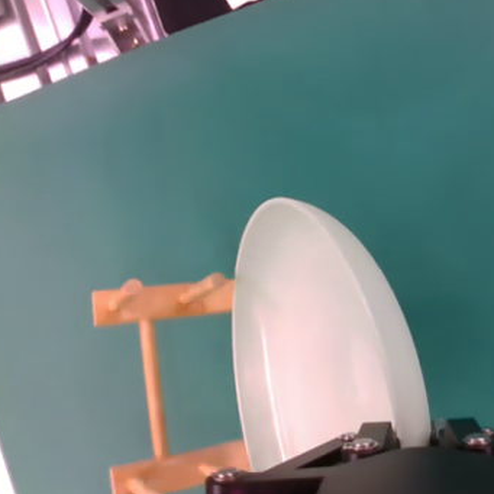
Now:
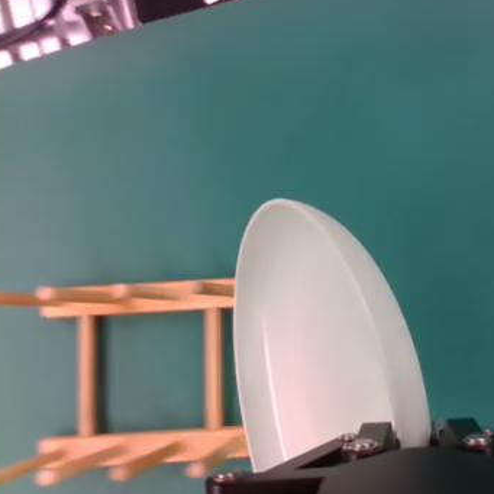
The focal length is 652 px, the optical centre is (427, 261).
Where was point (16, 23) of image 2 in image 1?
[42, 46]
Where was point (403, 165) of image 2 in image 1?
[444, 149]
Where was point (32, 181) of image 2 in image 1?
[75, 202]
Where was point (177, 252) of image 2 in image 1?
[228, 258]
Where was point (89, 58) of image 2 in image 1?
[118, 73]
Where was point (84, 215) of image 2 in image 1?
[131, 230]
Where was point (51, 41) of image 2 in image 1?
[78, 60]
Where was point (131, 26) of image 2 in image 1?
[156, 38]
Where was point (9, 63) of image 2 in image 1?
[37, 86]
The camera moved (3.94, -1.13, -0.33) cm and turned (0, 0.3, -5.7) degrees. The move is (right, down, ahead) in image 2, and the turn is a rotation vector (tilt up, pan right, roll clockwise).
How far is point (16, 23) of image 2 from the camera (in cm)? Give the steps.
Match in image 1: (42, 46)
Lens distortion: small
Without the rotation = (42, 46) rotated by (0, -0.3, 5.7) degrees = (61, 8)
Shift in x = 61 - 16 = 45 px
Pixels from centre = 61 - 427 = -366 px
Depth = (focal length * move right - pixels from centre * move ahead) / shift = (652 * 3.94 - (-366) * (-0.33)) / 45 = (2568.88 - 120.78) / 45 = 2448.1 / 45 = 54.4 cm
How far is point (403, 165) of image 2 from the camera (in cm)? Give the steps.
Match in image 1: (444, 149)
Lens distortion: small
Without the rotation = (444, 149) rotated by (0, -0.3, 5.7) degrees = (452, 151)
Shift in x = 452 - 403 = 49 px
Pixels from centre = 452 - 427 = 25 px
Depth = (focal length * move right - pixels from centre * move ahead) / shift = (652 * 3.94 - 25 * (-0.33)) / 49 = (2568.88 - (-8.25)) / 49 = 2577.13 / 49 = 52.6 cm
